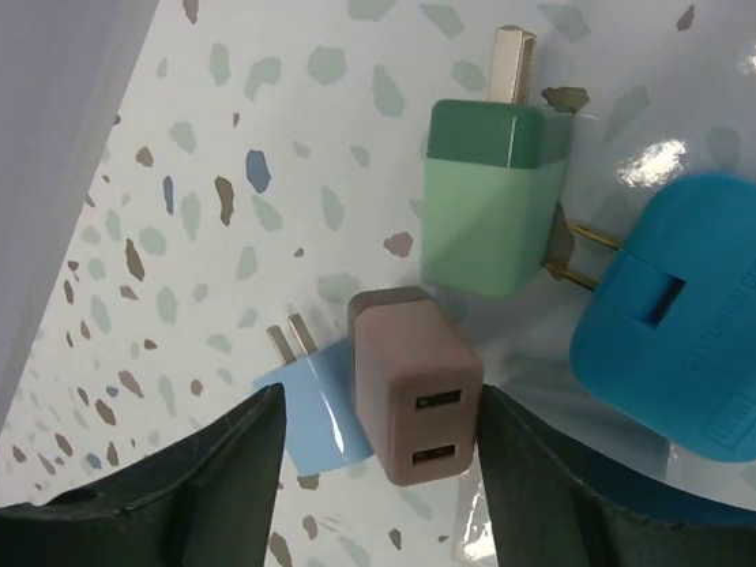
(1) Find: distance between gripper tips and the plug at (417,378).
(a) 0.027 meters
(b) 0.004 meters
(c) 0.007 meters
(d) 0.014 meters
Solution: a
